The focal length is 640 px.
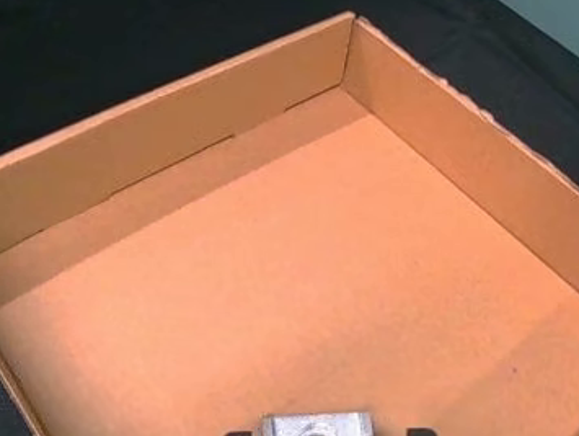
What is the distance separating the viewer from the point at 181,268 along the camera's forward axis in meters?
0.247

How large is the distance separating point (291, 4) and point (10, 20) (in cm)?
14.9

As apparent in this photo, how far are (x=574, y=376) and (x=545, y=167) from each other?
3.16 inches

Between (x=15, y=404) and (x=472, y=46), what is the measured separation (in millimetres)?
291

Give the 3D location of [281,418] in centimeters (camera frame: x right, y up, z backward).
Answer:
(-0.3, -6.5, -20.5)

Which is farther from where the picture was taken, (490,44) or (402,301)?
(490,44)

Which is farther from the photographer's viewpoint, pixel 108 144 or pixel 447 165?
pixel 447 165

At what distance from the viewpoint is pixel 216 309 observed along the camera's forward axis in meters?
0.238

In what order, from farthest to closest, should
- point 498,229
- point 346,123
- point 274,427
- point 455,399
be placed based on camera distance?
point 346,123 → point 498,229 → point 455,399 → point 274,427

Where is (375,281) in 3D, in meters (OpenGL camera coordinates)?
(0.034, -0.025, -0.254)

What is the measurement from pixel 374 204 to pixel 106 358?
12.8 cm

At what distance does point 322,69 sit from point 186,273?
0.397 ft

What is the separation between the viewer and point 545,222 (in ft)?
0.859

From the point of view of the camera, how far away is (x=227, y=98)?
273 mm

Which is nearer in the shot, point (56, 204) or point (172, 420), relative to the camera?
point (172, 420)

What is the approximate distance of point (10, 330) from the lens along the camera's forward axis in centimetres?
22.2

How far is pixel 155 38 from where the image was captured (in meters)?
0.332

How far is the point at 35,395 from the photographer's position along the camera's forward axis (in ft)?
0.687

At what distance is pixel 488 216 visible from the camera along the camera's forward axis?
11.13 inches

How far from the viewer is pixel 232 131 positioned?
0.289m

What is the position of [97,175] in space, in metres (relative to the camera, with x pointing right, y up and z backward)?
(-0.075, 0.016, -0.250)

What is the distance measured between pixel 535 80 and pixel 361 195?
0.441 feet

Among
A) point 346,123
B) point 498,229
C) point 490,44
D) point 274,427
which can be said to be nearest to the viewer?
point 274,427
